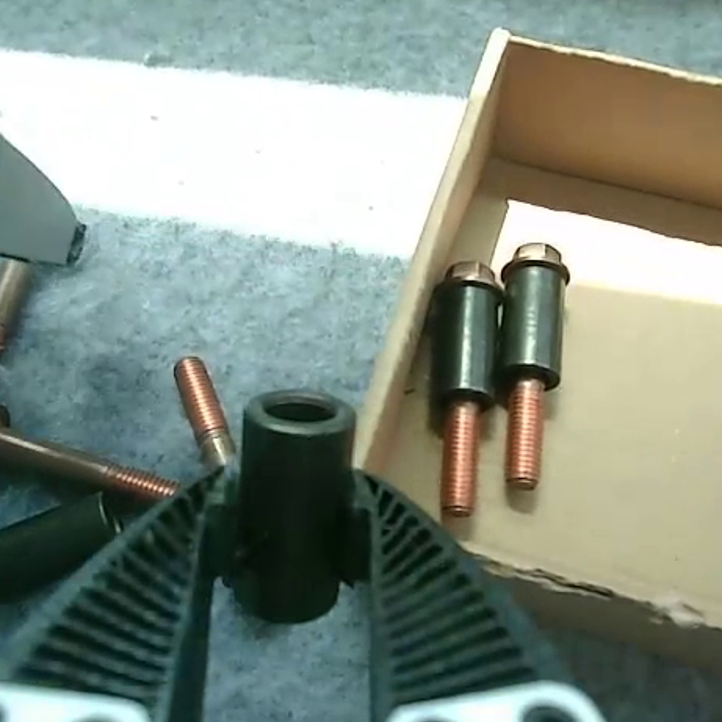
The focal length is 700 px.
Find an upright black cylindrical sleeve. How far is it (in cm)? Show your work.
Position in the image: (298, 439)
Edge pixels: (274, 623), (309, 392)
Span in pixels = √((309 − 274)² + (623 − 392)²) = 234 px
True span ≈ 3.8 cm
Distance from the camera = focal length × true span ÷ span in pixels = 700 × 3.8 ÷ 234 = 11.4 cm
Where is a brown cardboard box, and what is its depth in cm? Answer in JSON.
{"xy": [420, 279], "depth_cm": 17.0}
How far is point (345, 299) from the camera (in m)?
0.23
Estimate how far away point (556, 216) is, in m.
0.24
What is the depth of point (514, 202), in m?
0.25
